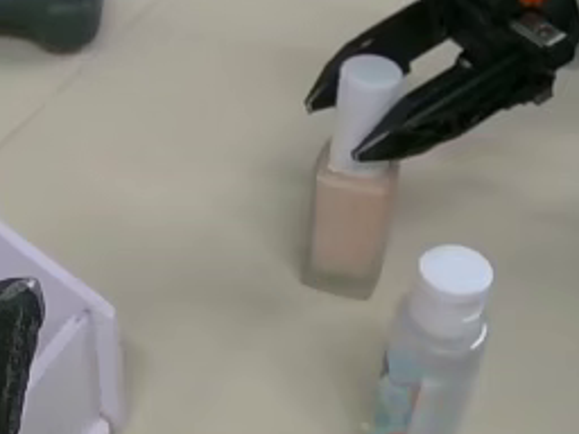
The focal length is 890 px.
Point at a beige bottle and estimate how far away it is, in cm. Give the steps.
Position in the image: (356, 191)
Edge pixels: (317, 169), (397, 182)
Span in pixels = √((397 − 317)² + (182 − 169)²) = 81 px
Real span ≈ 3.4 cm
Distance from the camera = focal length × real span ÷ span in pixels = 890 × 3.4 ÷ 81 = 37.4 cm
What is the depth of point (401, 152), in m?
0.359
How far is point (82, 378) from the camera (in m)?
0.298
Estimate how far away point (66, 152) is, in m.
0.473
